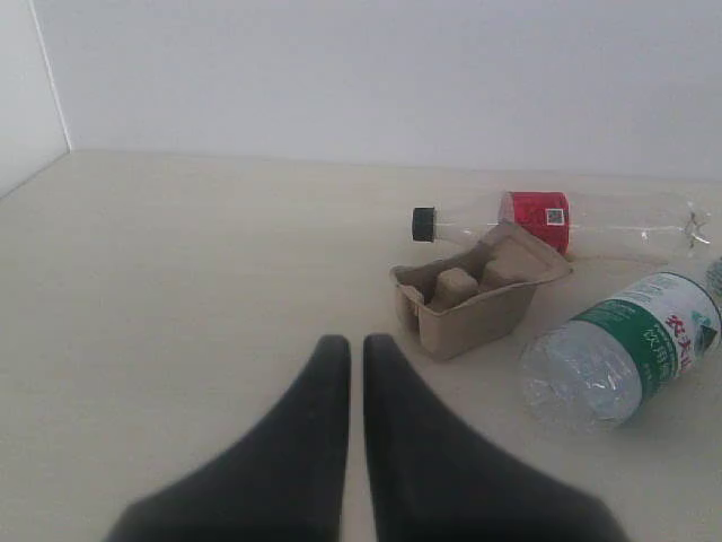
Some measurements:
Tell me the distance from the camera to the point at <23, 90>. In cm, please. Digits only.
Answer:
65.1
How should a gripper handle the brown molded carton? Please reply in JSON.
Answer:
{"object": "brown molded carton", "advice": ["grip it gently by its outer sides", "avoid squeezing hard, as the thin walls could crush", "lift it slowly and keep it level"]}
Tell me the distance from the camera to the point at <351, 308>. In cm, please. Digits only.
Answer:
45.0
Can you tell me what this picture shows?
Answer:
Two clear plastic bottles and a brown molded carton lie on a pale surface in front of a plain light wall, with dark gripper fingers reaching in from the bottom.
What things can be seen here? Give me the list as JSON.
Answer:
["clear bottle with a red label and black cap", "clear bottle with a green and white label", "brown molded carton", "pale flat surface", "light-coloured walls", "dark gripper fingers"]
